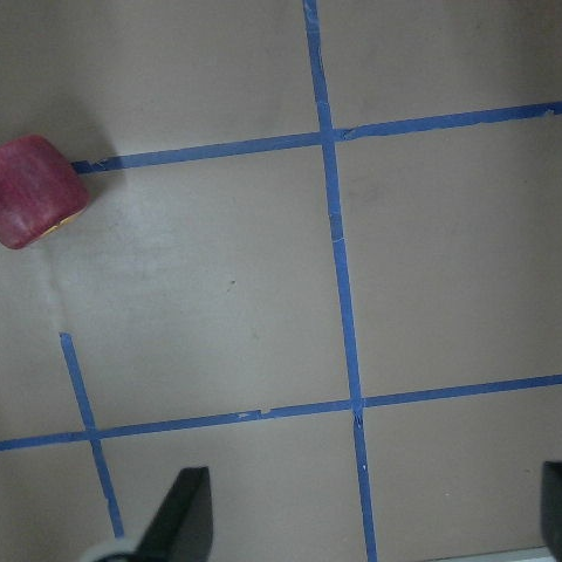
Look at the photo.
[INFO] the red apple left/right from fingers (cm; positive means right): -23
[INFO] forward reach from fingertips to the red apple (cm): 23
